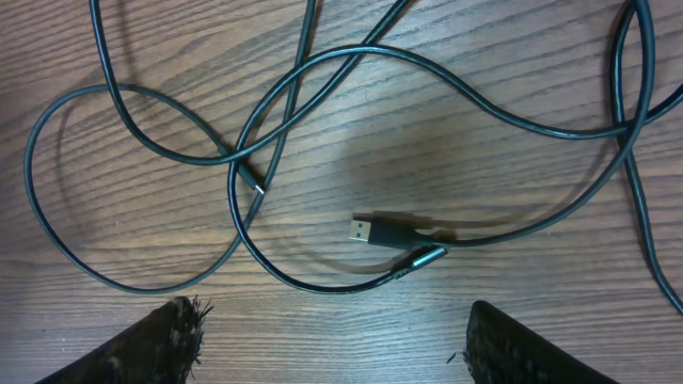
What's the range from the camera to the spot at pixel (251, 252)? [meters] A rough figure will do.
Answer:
Approximately 0.23 meters
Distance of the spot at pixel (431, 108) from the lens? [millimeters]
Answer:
Approximately 194 millimeters
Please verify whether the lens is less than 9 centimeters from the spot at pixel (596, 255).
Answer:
No
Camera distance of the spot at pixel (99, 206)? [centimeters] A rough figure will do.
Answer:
Approximately 26 centimeters
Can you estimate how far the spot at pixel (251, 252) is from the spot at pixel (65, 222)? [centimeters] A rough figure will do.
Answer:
Approximately 16 centimeters
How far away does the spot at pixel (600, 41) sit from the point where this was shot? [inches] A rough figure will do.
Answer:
Approximately 7 inches
